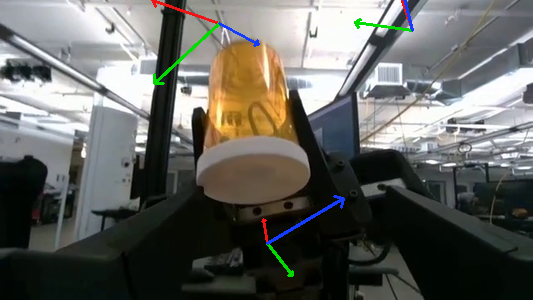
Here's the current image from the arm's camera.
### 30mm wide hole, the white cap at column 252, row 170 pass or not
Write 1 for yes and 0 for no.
0

